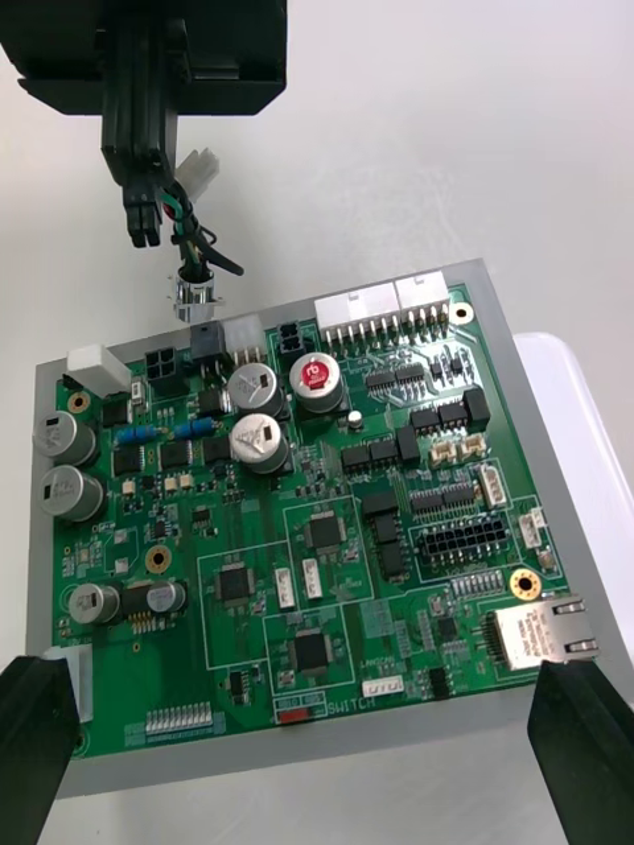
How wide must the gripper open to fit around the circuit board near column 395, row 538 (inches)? Approx. 7 inches
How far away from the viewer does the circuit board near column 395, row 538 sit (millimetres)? Approx. 167 millimetres
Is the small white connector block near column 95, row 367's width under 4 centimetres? Yes
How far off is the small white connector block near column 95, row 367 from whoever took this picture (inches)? Approx. 7 inches
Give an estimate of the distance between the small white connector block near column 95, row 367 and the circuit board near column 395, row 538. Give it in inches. Approx. 5 inches
